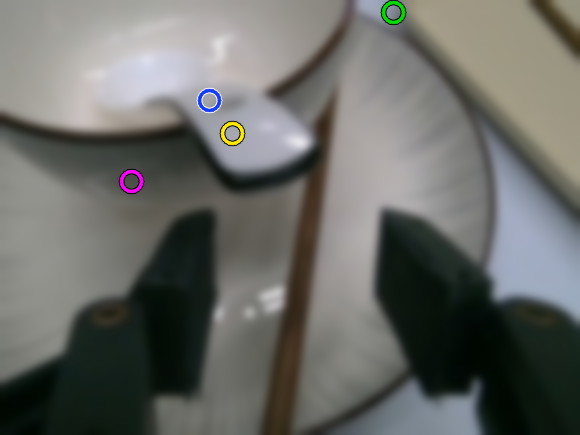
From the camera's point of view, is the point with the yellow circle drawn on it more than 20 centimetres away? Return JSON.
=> {"estimate": false}
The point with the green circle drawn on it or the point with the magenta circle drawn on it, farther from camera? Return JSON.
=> {"estimate": "point with the green circle drawn on it"}
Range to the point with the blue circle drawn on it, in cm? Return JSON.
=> {"estimate_cm": 7.7}
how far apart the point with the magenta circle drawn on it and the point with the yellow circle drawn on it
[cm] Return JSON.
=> {"estimate_cm": 4.4}
